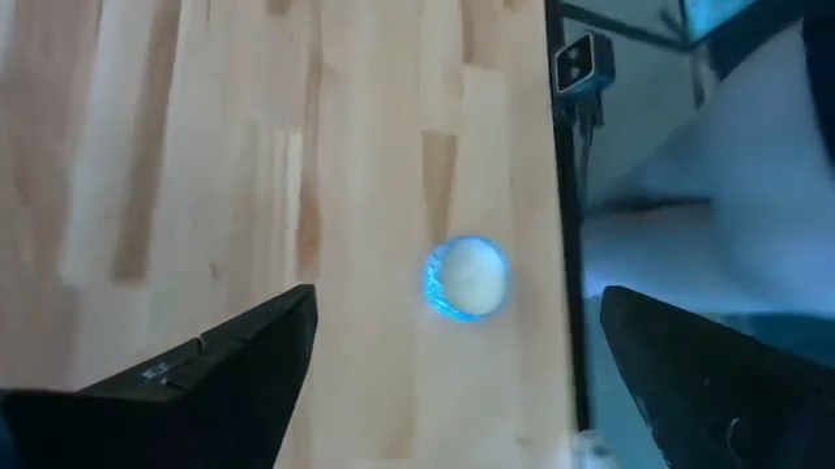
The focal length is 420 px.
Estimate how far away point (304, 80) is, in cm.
32.1
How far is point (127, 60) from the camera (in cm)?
27.8
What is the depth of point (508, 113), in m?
0.39
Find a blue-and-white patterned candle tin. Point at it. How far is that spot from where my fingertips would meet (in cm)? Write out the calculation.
Where the fingertips would meet: at (459, 312), depth ≈ 11.0 cm
Blue-and-white patterned candle tin: at (467, 266), depth ≈ 30.6 cm
Ahead = object depth − fingertip depth = 30.6 − 11.0 = 19.6 cm
Right of the fingertips ≈ 2.4 cm
Down from the fingertips ≈ 0.1 cm
Straight-line distance = √(ahead² + right² + down²) = √(19.6² + 2.4² + 0.1²) = 19.7 cm
